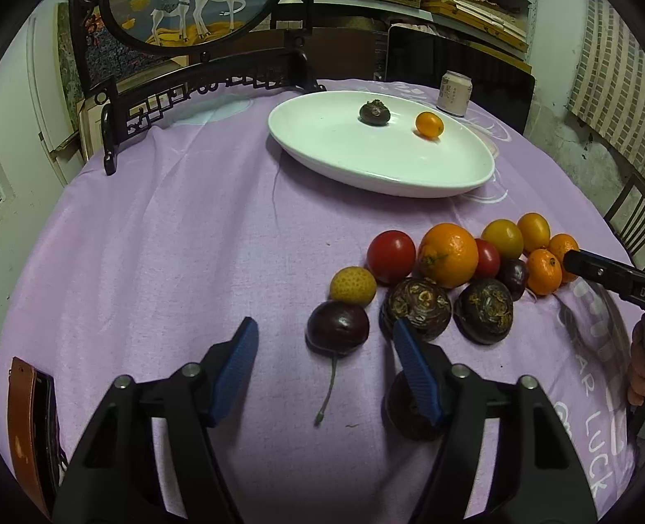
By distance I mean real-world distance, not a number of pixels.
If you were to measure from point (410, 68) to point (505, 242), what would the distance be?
9.425 feet

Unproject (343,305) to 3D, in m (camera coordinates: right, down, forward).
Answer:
(0.010, 0.021, 0.121)

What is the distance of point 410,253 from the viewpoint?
139 mm

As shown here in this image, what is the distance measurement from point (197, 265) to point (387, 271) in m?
0.122

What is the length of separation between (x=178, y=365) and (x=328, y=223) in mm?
140

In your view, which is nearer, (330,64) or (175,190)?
(175,190)

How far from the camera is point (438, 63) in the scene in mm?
1553

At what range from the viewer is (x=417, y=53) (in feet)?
5.778

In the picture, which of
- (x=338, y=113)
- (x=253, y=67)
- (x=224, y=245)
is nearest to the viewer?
(x=224, y=245)

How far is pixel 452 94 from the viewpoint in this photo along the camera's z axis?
36.6 centimetres

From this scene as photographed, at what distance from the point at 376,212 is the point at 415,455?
0.171 metres

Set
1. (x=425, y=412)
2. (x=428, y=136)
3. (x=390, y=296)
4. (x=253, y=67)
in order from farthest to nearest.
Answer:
1. (x=253, y=67)
2. (x=428, y=136)
3. (x=390, y=296)
4. (x=425, y=412)

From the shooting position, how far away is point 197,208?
0.191 m

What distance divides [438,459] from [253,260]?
0.147 metres

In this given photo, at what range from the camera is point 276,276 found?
0.154 m

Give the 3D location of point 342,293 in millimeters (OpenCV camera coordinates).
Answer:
(10, 16, 132)

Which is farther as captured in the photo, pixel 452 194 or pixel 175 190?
pixel 175 190

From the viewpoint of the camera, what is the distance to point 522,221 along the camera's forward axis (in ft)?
0.574

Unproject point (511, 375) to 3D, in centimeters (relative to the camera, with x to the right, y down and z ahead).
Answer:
(11.8, 7.2, 11.4)

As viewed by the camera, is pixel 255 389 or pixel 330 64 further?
pixel 330 64

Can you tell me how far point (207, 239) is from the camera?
0.560 feet

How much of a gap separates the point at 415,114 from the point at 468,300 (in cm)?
30.4

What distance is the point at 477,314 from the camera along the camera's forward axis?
12.5cm
